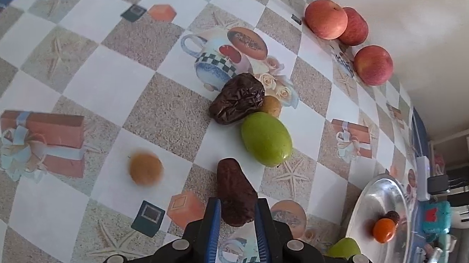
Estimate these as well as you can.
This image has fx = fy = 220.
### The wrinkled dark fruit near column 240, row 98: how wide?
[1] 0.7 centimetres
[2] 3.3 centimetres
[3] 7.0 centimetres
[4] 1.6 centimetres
2

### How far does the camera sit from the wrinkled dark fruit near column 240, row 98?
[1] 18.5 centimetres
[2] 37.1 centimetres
1

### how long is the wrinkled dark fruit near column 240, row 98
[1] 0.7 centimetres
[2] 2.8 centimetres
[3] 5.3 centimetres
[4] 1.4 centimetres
3

